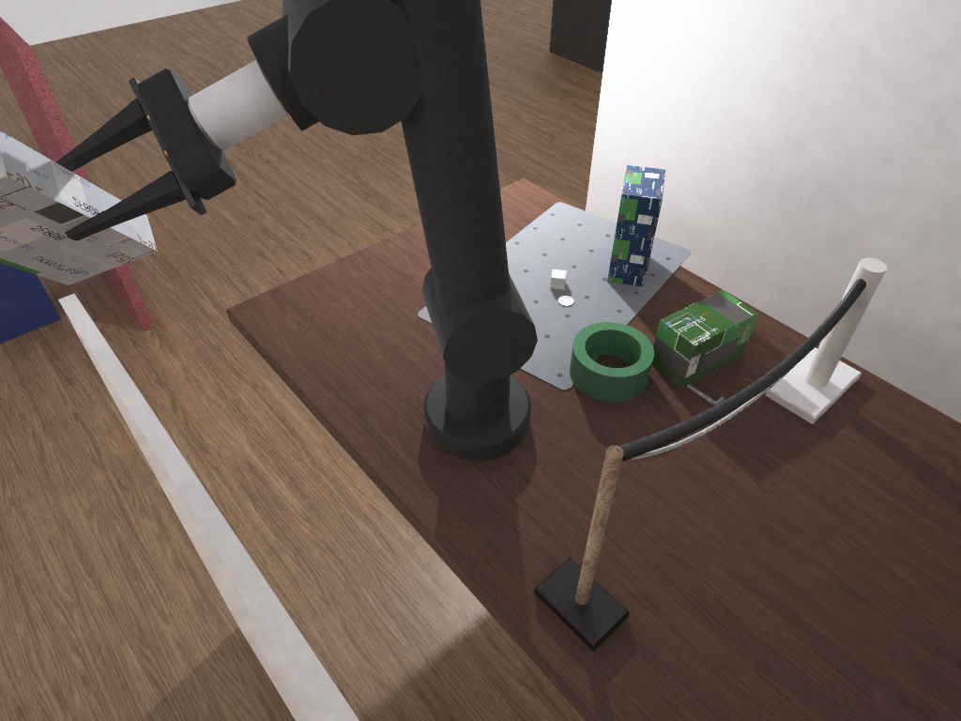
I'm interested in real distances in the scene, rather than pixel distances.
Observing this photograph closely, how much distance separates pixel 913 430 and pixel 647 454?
0.511m

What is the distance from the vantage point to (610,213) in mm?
1499

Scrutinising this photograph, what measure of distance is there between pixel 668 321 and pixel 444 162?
44.6 cm

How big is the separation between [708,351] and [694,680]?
418 mm

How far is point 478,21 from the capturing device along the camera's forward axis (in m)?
0.519

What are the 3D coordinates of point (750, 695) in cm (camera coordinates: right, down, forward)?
(25.4, 31.5, 63.5)

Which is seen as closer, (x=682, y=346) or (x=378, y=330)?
(x=682, y=346)

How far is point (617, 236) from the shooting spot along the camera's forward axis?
102.9 cm

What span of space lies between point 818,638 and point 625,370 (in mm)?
366

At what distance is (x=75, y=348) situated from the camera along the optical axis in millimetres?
2207

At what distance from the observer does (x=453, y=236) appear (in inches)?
24.88

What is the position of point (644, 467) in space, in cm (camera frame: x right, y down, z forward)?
(20.1, 13.1, 82.7)

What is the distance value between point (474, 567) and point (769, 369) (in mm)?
514

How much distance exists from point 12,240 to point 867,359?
1233mm

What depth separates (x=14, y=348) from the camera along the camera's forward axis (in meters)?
2.206

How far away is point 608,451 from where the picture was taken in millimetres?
522

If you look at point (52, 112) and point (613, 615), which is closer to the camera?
point (613, 615)

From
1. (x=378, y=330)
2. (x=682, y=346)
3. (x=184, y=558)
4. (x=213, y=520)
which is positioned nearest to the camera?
(x=213, y=520)

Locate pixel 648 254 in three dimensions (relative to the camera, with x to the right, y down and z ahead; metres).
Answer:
(0.258, -0.163, 1.039)

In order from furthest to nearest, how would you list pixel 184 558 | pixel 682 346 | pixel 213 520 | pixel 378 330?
1. pixel 184 558
2. pixel 378 330
3. pixel 682 346
4. pixel 213 520

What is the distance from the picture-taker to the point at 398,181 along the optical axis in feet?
9.820

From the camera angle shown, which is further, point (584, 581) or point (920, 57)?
point (920, 57)

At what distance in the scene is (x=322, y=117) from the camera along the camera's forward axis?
0.527 meters
